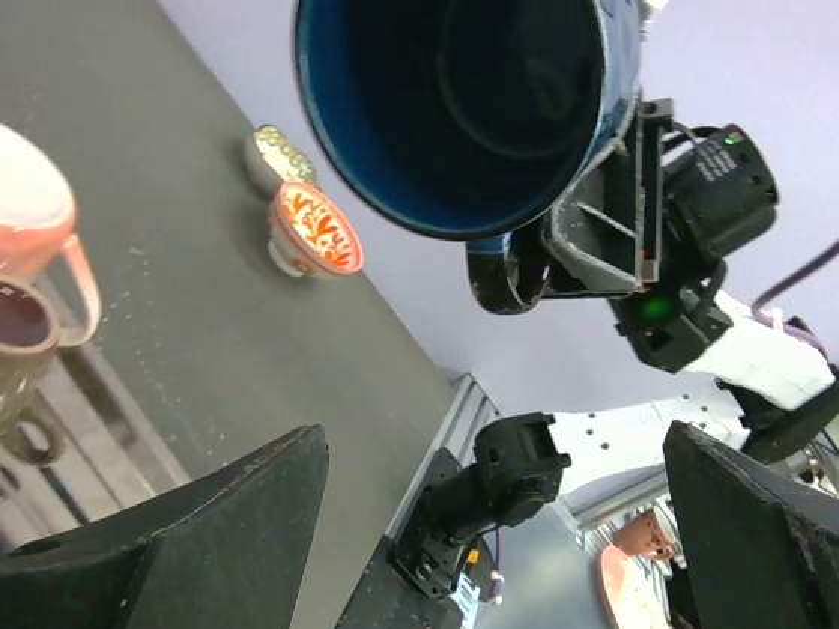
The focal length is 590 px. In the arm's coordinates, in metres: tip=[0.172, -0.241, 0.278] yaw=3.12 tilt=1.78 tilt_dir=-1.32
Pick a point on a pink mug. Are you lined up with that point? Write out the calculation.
Pink mug: at (30, 211)
Where the gripper would land if lowered vertically: below the picture
Gap right in the picture ≈ -0.153 m
Gap up in the picture ≈ 0.161 m
Picture right, in the arm's axes = (cos(yaw), sin(yaw)) = (cos(3.12), sin(3.12)) = (-1.000, 0.022)
Picture up, in the arm's axes = (-sin(yaw), cos(yaw)) = (-0.022, -1.000)
Move = gap right × picture right + gap up × picture up = -0.153 × (-1.000, 0.022) + 0.161 × (-0.022, -1.000) = (0.149, -0.164) m
New position = tip + move = (0.172, -0.241) + (0.149, -0.164) = (0.321, -0.405) m
Length of the move = √(0.149² + (-0.164)²) = 0.222 m
Lined up (within 0.02 m)? 0.222 ≥ 0.02, so no
